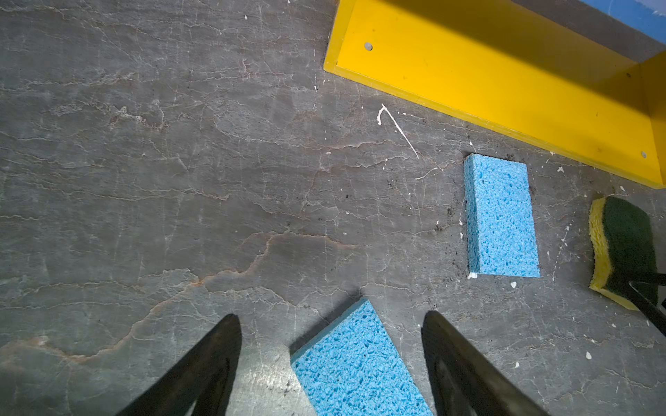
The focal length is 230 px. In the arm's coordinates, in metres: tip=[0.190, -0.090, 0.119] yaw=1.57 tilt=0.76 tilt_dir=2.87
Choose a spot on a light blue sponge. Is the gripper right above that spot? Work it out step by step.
Light blue sponge: at (350, 370)
Going straight down, the gripper lands at: (297, 296)
Error right in the image: about 0.041 m
Error up in the image: about -0.051 m
Image right, in the arm's axes = (cos(yaw), sin(yaw)) = (cos(1.57), sin(1.57)) = (0.001, 1.000)
Image up, in the arm's axes = (-sin(yaw), cos(yaw)) = (-1.000, 0.001)
Move = error right * image right + error up * image up = 0.041 * (0.001, 1.000) + (-0.051) * (-1.000, 0.001) = (0.051, 0.041) m
Goal = tip + move = (0.190, -0.090) + (0.051, 0.041) = (0.241, -0.049) m
Length of the move = sqrt(0.051^2 + 0.041^2) = 0.065 m
Lined up (within 0.02 m)? 0.065 >= 0.02, so no
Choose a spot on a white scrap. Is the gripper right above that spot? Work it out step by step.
White scrap: at (382, 109)
Going straight down, the gripper lands at: (297, 296)
Error right in the image: about 0.087 m
Error up in the image: about 0.180 m
Image right, in the arm's axes = (cos(yaw), sin(yaw)) = (cos(1.57), sin(1.57)) = (0.001, 1.000)
Image up, in the arm's axes = (-sin(yaw), cos(yaw)) = (-1.000, 0.001)
Move = error right * image right + error up * image up = 0.087 * (0.001, 1.000) + 0.180 * (-1.000, 0.001) = (-0.180, 0.087) m
Goal = tip + move = (0.190, -0.090) + (-0.180, 0.087) = (0.010, -0.003) m
Length of the move = sqrt((-0.180)^2 + 0.087^2) = 0.200 m
Lined up (within 0.02 m)? 0.200 >= 0.02, so no
